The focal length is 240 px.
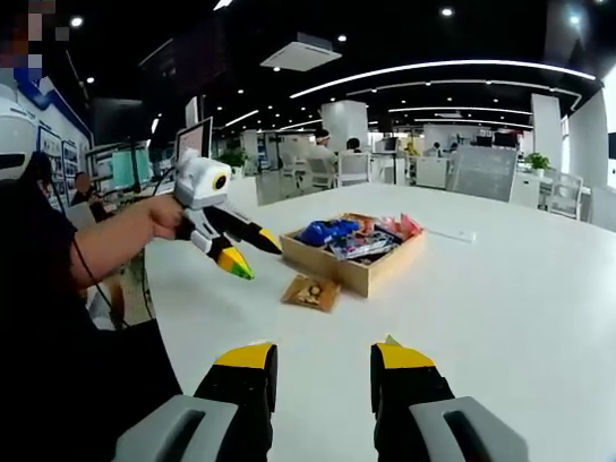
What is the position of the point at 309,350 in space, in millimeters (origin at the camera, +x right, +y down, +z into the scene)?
(0, 126, 229)

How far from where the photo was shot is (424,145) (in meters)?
4.884

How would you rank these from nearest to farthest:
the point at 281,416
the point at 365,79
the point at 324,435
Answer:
the point at 324,435 < the point at 281,416 < the point at 365,79

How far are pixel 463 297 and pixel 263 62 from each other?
12.662 ft

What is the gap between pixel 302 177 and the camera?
4.036 meters

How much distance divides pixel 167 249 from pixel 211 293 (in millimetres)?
305

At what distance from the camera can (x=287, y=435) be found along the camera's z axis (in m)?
0.135

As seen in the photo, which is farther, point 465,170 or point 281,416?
point 465,170

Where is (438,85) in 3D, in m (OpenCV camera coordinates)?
(2.838, -3.292, 3.993)

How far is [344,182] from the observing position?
126.68 inches

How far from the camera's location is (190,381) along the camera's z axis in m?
0.187

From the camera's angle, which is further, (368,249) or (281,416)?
(368,249)

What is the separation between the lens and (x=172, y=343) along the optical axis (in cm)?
23.8

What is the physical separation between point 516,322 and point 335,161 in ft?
10.620

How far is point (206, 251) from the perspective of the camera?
0.935 feet

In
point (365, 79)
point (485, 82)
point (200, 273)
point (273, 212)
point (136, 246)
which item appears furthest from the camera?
point (365, 79)

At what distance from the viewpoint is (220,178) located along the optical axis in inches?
12.28

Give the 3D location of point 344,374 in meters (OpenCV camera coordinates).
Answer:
(0.033, 0.135, 0.194)

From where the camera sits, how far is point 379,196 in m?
0.939

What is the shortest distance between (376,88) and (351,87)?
0.574 m

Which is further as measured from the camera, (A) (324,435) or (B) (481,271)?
(B) (481,271)

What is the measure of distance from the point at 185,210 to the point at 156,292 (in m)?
0.178

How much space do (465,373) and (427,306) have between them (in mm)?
117
